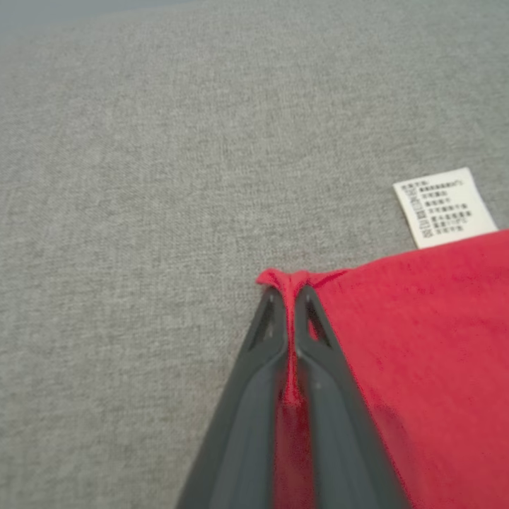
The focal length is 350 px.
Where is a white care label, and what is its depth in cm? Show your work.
Pixel: (448, 216)
Endpoints: (406, 216), (481, 198)
Apparent size = sqrt((481 - 406)**2 + (216 - 198)**2) = 77 px
Actual size ~ 2.7 cm
Depth = focal length * actual size / apparent size = 350 * 2.7 / 77 = 12.3 cm
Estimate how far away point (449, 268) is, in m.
0.104
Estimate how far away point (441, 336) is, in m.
0.096
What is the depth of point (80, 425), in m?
0.090
